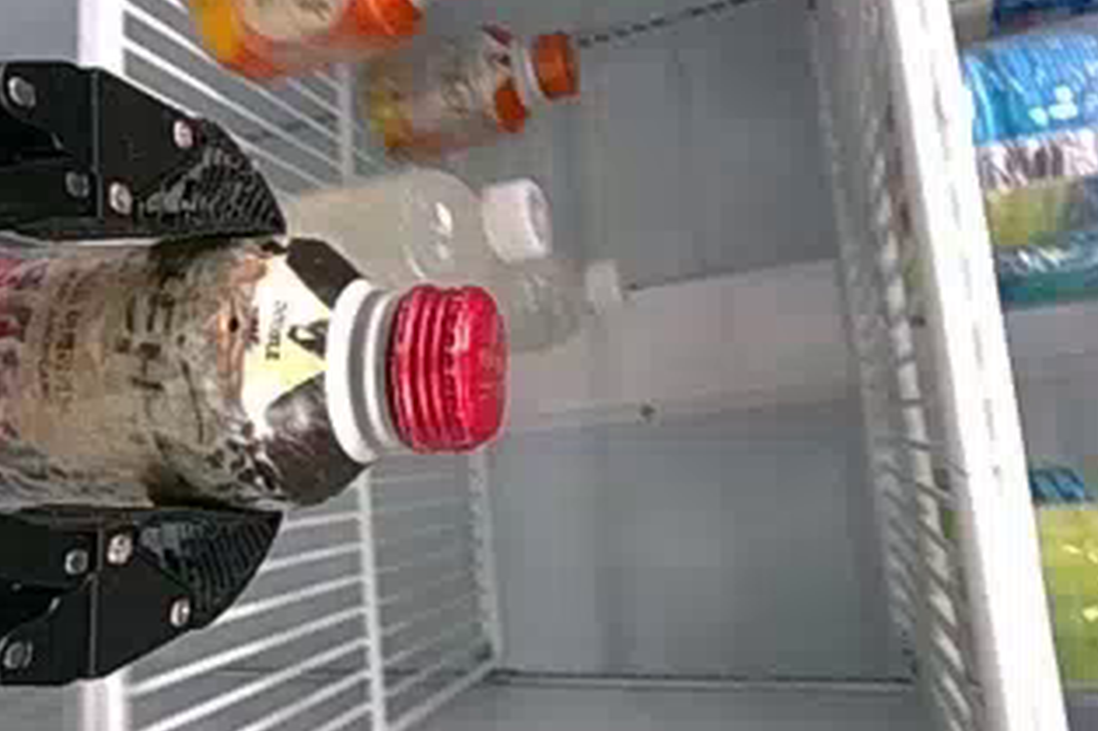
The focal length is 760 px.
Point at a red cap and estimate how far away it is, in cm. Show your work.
Pixel: (445, 372)
Endpoints: (447, 292), (447, 449)
Span in the image = 449 - 292 = 157 px
True span: about 3.6 cm
Depth = focal length * true span / span in the image = 760 * 3.6 / 157 = 17.4 cm
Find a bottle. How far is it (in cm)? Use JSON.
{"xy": [180, 372], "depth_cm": 16.0}
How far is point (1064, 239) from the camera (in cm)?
24.3
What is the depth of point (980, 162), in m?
0.225
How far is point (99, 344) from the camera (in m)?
0.166
